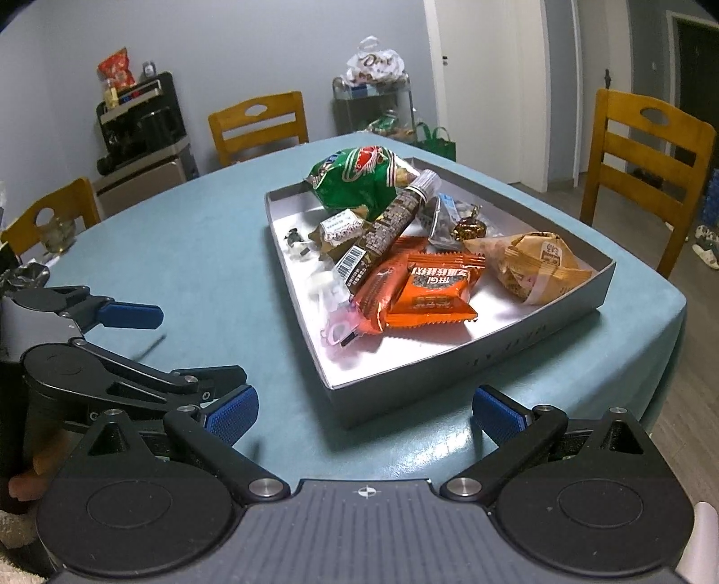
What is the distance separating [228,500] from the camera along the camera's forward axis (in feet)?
0.161

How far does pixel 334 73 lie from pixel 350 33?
23.6 centimetres

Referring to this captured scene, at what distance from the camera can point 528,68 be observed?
161.8cm

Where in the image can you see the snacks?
(432,288)

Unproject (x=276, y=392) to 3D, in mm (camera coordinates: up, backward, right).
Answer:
(-47, -182, -52)

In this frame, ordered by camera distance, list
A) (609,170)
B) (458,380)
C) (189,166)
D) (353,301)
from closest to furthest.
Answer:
(458,380) → (353,301) → (609,170) → (189,166)

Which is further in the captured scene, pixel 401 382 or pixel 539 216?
pixel 539 216

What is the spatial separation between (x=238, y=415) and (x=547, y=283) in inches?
7.10

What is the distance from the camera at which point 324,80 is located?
1.338m

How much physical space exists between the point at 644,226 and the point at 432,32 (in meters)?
1.850

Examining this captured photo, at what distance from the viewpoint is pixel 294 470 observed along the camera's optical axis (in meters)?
0.143

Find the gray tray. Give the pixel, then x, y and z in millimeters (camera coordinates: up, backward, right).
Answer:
(472, 360), at (-25, -158, 52)

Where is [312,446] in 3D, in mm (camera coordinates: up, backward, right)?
(-67, -153, -27)

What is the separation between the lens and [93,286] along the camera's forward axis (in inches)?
13.87

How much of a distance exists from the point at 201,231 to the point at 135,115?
4.190ft

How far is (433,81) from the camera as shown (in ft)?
4.879

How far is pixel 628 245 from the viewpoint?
1527 millimetres

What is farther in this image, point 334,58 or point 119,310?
point 334,58

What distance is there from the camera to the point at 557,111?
5.805ft
